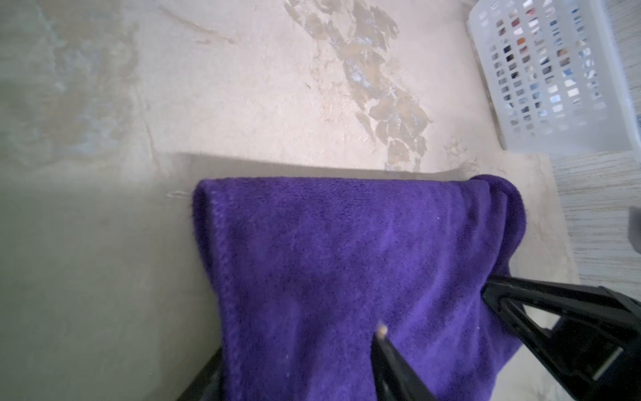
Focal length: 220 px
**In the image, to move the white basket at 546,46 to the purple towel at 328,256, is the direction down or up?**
down

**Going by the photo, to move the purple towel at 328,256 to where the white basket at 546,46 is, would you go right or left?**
right

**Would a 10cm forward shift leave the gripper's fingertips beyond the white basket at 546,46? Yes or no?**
no

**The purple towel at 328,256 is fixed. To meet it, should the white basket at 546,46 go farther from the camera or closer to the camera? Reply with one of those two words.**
closer

